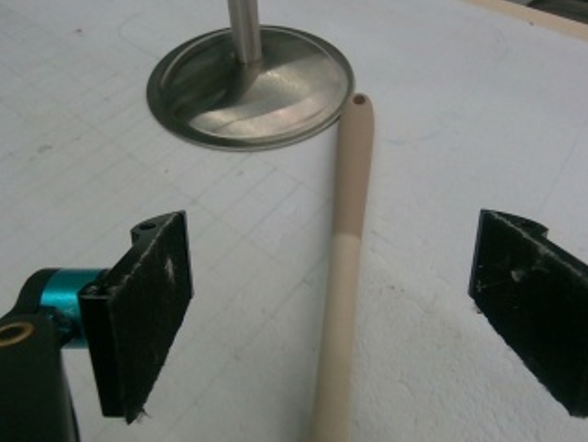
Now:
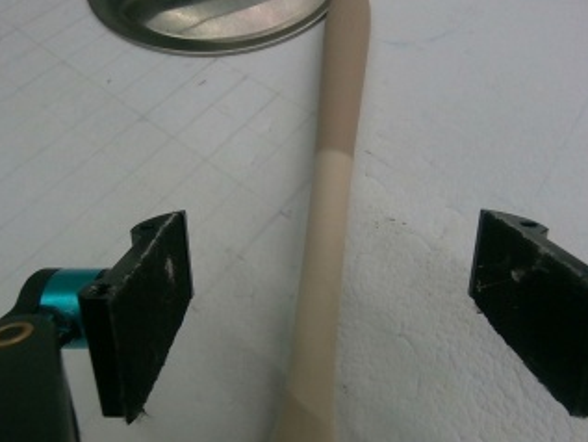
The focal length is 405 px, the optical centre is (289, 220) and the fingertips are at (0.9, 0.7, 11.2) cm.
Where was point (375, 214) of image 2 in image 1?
[379, 283]
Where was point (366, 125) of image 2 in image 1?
[371, 210]
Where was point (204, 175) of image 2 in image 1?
[243, 250]
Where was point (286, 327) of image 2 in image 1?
[310, 373]
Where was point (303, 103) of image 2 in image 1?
[321, 191]
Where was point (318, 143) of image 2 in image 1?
[334, 224]
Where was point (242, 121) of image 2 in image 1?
[272, 206]
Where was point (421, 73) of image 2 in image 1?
[416, 166]
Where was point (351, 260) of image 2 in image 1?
[360, 320]
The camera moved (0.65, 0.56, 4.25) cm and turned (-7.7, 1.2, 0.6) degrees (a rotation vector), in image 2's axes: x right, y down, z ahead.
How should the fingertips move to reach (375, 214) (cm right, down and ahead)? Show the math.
In image 1: (379, 283)
Lens distortion: small
Corrected for the turn = (379, 283) rotated by (7.7, -1.2, -0.6) degrees = (370, 227)
Disparity in y = 227 - 214 = 13 px
Pixels from centre = 227 - 220 = 7 px
Depth = (focal length × move down - pixels from centre × move ahead) / disparity = (405 × 0.56 - 7 × 4.25) / 13 = (226.8 - 29.75) / 13 = 197.05 / 13 = 15.2 cm
Right of the camera = (x - centre x) × depth / focal length = (375 - 289) × 15.2 / 405 = 3.2 cm
Down from the camera = (y - centre y) × depth / focal length = (214 - 220) × 15.2 / 405 = -0.2 cm
Offset = (right, down, depth) - fingertips = (3.2, -0.2, 15.2) - (0.9, 0.7, 11.2) = (2.3, -0.9, 4.0) cm
Is that point where the fingertips would close? no
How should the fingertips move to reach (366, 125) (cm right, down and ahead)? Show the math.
In image 1: (371, 210)
Lens distortion: small
Corrected for the turn = (371, 210) rotated by (7.7, -1.2, -0.6) degrees = (363, 154)
Disparity in y = 154 - 125 = 29 px
Pixels from centre = 154 - 220 = -66 px
Depth = (focal length × move down - pixels from centre × move ahead) / disparity = (405 × 0.56 - (-66) × 4.25) / 29 = (226.8 - (-280.5)) / 29 = 507.3 / 29 = 17.5 cm
Right of the camera = (x - centre x) × depth / focal length = (366 - 289) × 17.5 / 405 = 3.3 cm
Down from the camera = (y - centre y) × depth / focal length = (125 - 220) × 17.5 / 405 = -4.1 cm
Offset = (right, down, depth) - fingertips = (3.3, -4.1, 17.5) - (0.9, 0.7, 11.2) = (2.4, -4.8, 6.3) cm
Is that point where the fingertips would close? no
